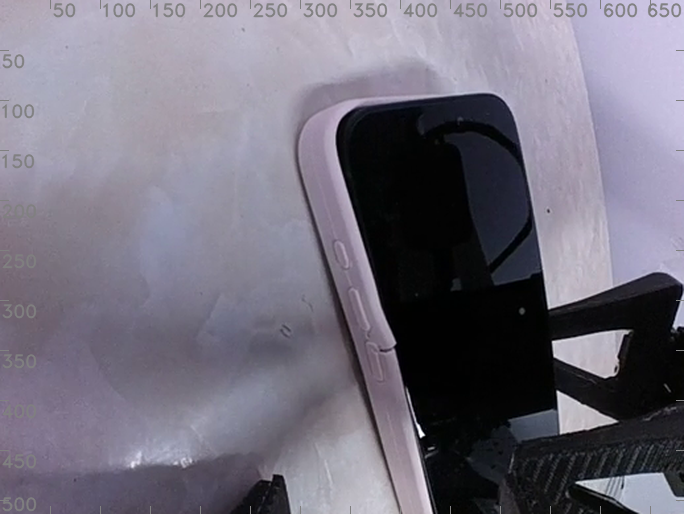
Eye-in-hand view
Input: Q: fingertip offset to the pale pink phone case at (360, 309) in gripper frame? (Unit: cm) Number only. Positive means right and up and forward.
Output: -0.8, 2.8, 3.6
